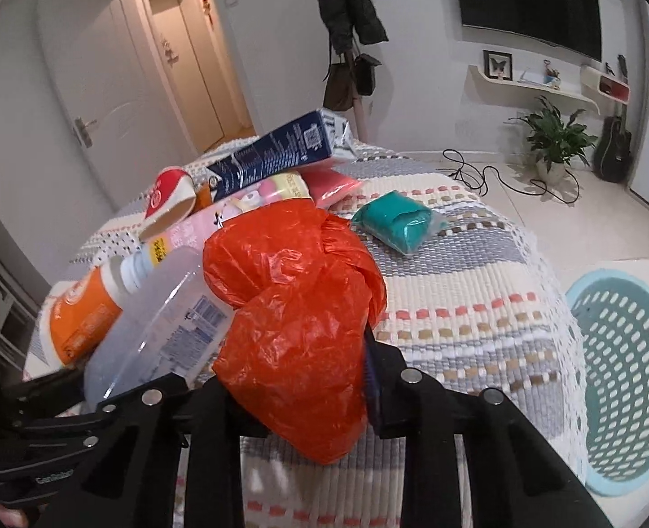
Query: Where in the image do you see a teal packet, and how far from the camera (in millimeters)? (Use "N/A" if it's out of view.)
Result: column 396, row 221, 184mm
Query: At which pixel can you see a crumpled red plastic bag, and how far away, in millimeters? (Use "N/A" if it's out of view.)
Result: column 293, row 293, 95mm
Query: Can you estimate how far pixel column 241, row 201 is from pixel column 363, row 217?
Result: Between pixel column 363, row 217 and pixel column 241, row 201, the distance is 90mm.
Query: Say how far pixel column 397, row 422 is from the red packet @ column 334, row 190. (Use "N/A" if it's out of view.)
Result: Pixel column 397, row 422 and the red packet @ column 334, row 190 sit about 193mm from each other.
